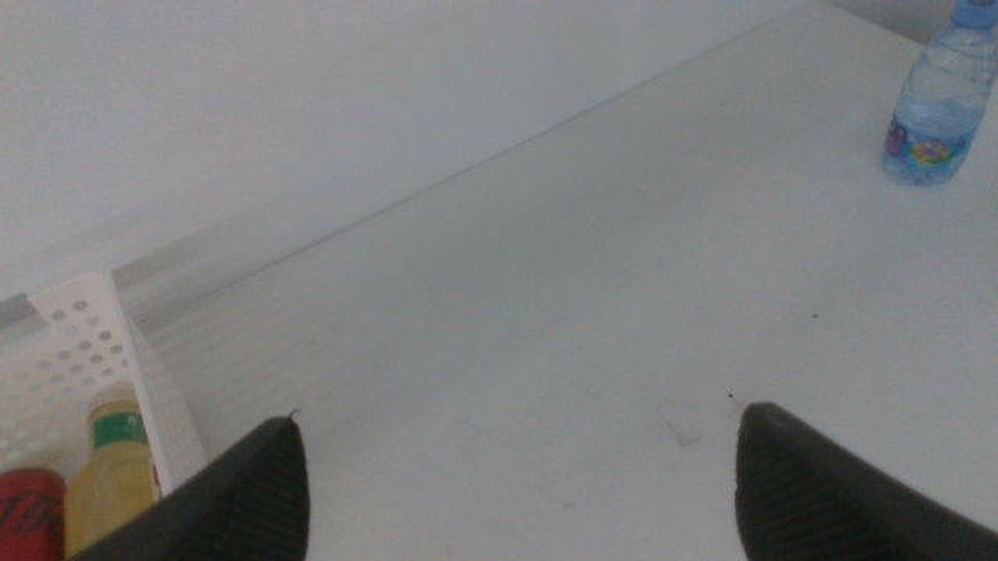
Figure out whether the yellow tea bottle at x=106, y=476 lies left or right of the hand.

Left

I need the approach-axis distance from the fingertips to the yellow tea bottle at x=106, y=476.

28 cm

